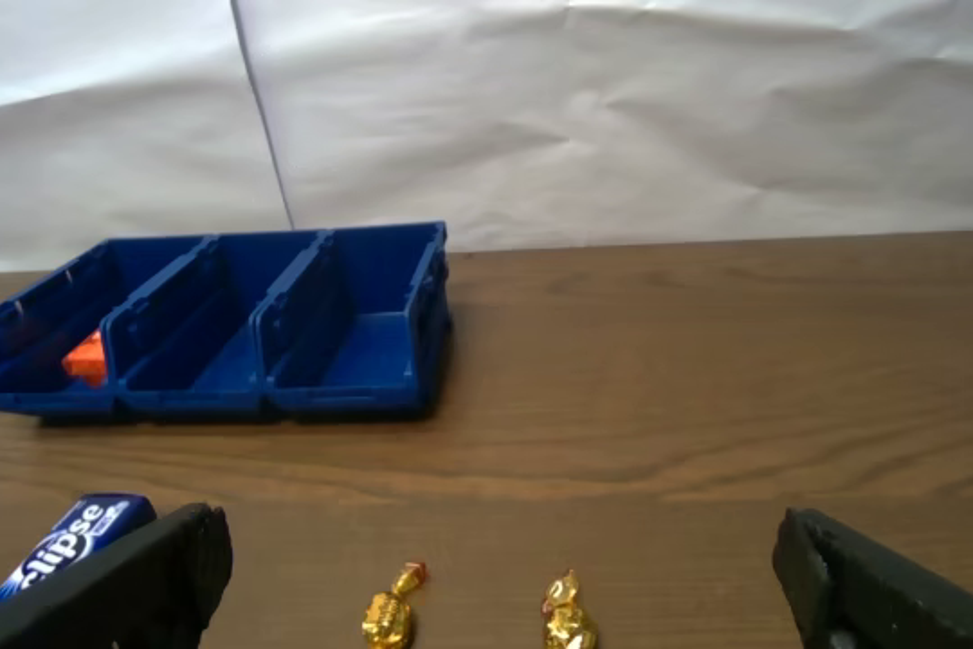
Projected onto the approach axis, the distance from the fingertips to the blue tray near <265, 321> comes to 24.4cm.
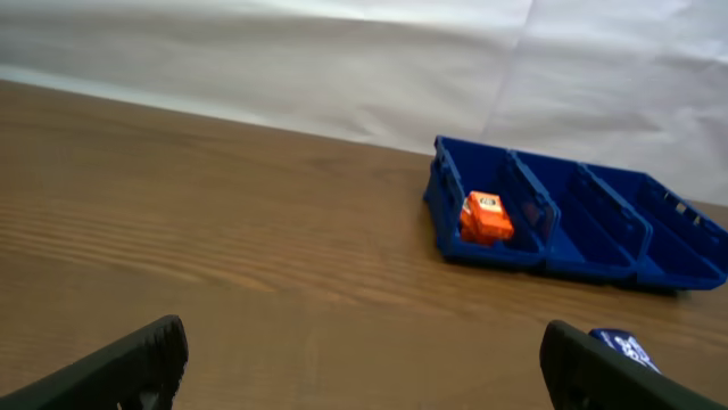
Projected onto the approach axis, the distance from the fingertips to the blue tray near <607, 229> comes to 30.5cm.
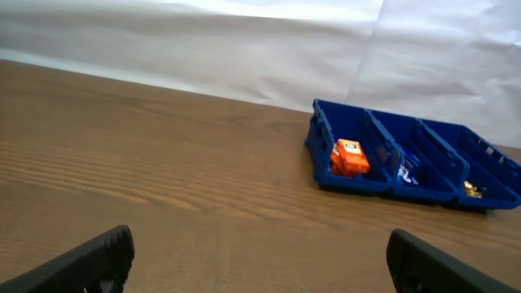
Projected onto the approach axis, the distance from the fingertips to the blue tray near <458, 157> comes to 27.8cm.
